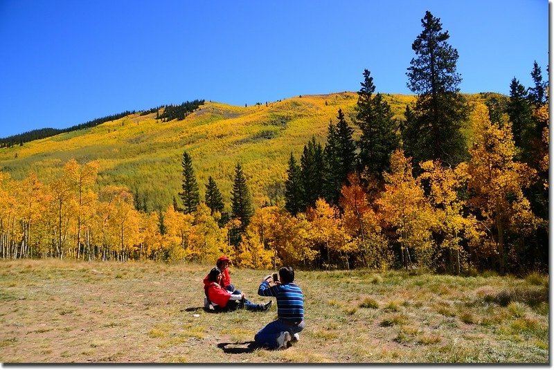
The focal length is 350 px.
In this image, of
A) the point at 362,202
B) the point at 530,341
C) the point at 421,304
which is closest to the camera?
the point at 530,341

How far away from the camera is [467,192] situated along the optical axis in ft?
82.4

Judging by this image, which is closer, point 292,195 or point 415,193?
point 415,193

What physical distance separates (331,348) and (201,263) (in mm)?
30888

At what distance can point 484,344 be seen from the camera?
22.1ft

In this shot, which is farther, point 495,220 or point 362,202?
point 362,202

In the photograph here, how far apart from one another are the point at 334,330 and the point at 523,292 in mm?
7219

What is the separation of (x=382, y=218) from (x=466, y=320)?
22.9 metres

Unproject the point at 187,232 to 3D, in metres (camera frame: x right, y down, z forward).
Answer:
(-14.87, 7.81, 57.91)

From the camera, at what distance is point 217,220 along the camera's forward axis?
2468 inches

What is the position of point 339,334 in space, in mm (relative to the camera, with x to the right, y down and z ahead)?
(1418, 3385, 7902)

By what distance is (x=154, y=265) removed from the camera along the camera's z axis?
25.9m

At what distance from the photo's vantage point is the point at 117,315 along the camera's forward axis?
9.97 meters

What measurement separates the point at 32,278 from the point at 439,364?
18485mm

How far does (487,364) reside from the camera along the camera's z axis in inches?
218

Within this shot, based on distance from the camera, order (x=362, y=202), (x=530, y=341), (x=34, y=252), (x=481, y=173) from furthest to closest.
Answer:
1. (x=34, y=252)
2. (x=362, y=202)
3. (x=481, y=173)
4. (x=530, y=341)

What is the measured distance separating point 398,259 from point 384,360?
30.3 metres

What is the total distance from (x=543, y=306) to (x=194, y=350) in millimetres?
9420

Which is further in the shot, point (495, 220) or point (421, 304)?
point (495, 220)

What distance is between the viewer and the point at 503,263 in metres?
19.9

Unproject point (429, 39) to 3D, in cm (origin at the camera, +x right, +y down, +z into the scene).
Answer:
(995, -953, 2277)

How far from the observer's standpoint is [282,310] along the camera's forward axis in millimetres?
6863

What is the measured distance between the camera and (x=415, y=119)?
24.0m
